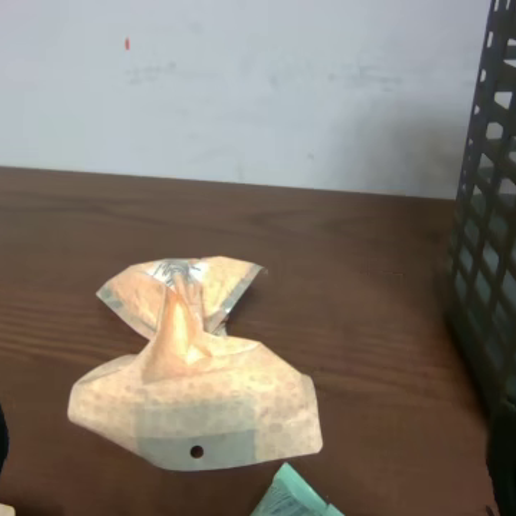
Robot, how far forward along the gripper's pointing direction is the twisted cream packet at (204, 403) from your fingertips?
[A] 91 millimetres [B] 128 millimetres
B
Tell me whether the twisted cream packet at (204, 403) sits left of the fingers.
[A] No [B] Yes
B
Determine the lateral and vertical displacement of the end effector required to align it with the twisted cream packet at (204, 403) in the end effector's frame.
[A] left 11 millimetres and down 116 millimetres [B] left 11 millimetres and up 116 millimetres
A
